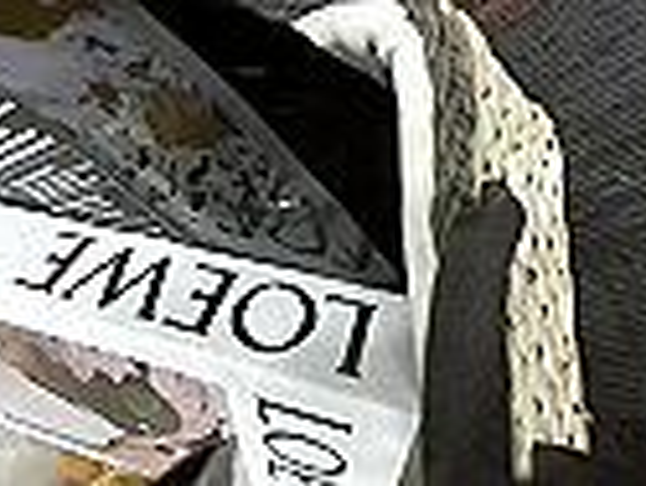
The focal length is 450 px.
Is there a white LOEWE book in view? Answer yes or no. Yes.
